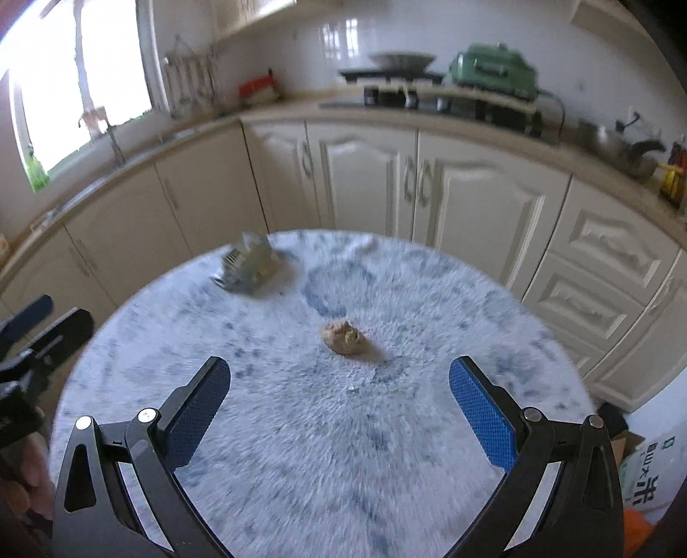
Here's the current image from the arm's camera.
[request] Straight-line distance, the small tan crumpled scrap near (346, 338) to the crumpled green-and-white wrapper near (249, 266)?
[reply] around 12.8 centimetres
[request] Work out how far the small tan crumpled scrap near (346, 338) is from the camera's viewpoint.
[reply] around 20.2 centimetres
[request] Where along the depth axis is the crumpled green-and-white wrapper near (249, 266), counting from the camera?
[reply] around 26.1 centimetres
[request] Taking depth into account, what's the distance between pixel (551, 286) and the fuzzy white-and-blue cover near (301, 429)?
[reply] around 75.1 centimetres
